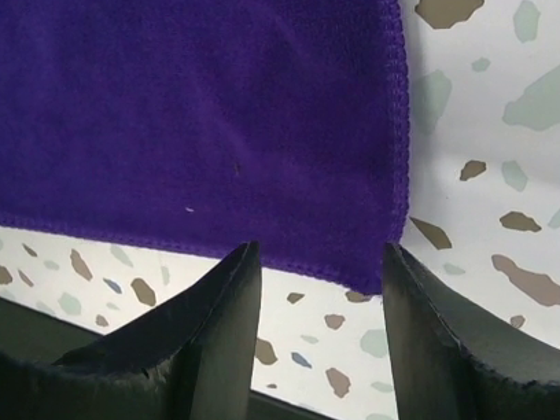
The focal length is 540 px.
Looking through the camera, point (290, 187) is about 20.4cm away.
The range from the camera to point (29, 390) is 4.2cm.
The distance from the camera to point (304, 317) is 25.2cm.
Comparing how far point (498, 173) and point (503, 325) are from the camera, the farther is point (498, 173).
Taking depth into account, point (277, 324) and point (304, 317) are 1.7cm apart.
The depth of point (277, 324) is 26.3cm.
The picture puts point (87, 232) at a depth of 26.4cm.
